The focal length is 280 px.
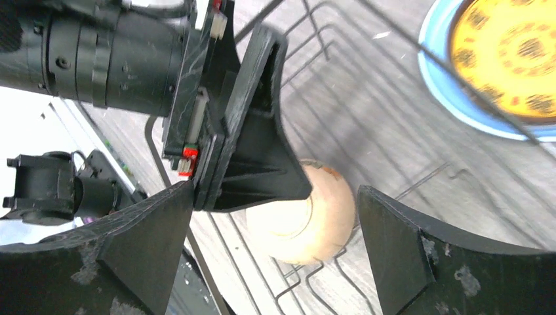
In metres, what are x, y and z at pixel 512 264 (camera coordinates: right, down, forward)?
(0.043, 0.019, 0.051)

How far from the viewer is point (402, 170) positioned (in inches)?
11.95

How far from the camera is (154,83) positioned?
0.485 feet

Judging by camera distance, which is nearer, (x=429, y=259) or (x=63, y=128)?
(x=429, y=259)

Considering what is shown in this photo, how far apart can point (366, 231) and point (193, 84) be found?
112 millimetres

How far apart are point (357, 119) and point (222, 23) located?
0.761 feet

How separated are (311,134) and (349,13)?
6.55 inches

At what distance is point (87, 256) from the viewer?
6.9 cm

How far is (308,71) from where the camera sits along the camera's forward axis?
373 mm

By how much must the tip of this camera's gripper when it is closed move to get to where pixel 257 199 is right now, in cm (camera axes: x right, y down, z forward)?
(-1.1, 0.9, 2.9)

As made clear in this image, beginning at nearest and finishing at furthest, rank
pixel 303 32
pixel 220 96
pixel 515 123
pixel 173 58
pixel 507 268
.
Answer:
1. pixel 507 268
2. pixel 173 58
3. pixel 220 96
4. pixel 515 123
5. pixel 303 32

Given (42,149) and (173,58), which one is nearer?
(173,58)

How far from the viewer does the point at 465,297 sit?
0.064 metres

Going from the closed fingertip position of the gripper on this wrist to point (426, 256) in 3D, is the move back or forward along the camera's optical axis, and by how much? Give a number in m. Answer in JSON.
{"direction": "back", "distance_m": 0.069}

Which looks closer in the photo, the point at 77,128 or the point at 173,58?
the point at 173,58

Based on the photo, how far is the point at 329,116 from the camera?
0.349 metres

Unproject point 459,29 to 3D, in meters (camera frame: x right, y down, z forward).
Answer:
(0.178, -0.128, 0.277)

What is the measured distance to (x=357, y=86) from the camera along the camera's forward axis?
0.342 m

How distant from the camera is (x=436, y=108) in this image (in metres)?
0.302

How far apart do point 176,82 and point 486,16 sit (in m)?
0.303

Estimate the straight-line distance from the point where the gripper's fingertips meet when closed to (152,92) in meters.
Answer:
0.083

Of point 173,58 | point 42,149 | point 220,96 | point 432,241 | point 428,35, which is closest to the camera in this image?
point 432,241

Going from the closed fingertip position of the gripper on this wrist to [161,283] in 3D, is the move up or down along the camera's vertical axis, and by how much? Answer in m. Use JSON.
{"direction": "down", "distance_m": 0.033}

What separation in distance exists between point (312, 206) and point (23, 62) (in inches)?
8.50

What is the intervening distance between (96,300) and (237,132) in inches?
3.27

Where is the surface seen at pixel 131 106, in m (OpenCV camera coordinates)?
(-0.082, -0.029, 0.156)

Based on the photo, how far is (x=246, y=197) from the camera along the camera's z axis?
17.5cm
